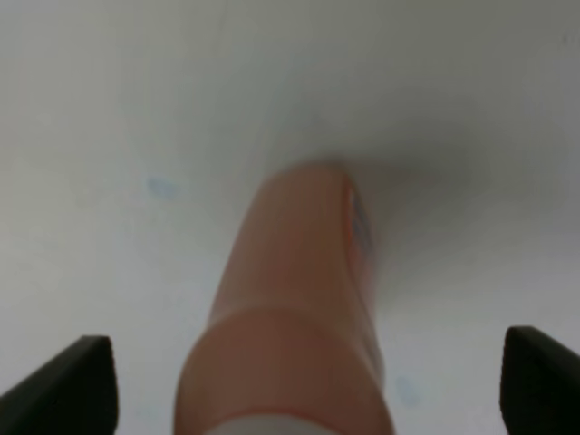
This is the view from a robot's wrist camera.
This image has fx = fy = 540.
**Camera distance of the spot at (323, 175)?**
Around 16.4 cm.

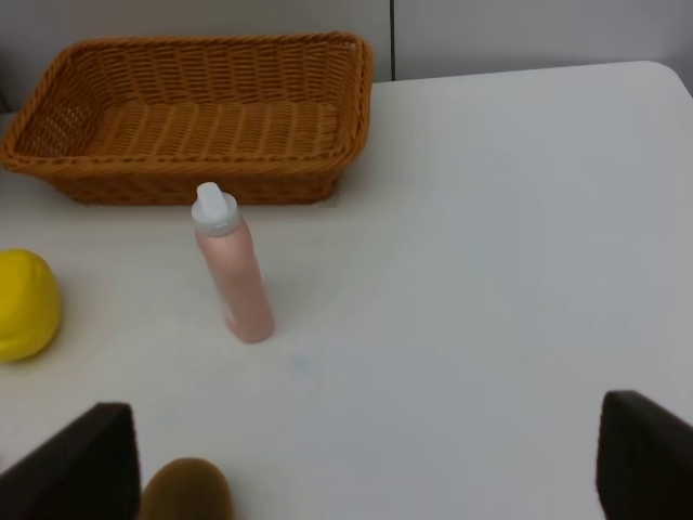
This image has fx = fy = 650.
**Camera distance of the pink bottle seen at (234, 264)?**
Around 40.3 cm.

